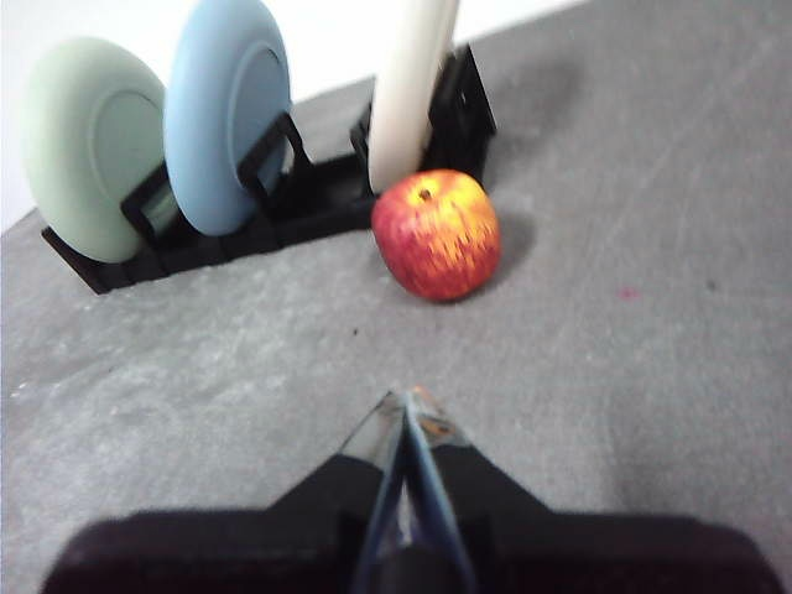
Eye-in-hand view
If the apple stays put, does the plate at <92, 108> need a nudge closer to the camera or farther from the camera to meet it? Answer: closer
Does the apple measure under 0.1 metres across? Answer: yes
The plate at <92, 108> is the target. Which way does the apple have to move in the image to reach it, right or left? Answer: left
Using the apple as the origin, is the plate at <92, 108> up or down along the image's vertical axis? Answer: up
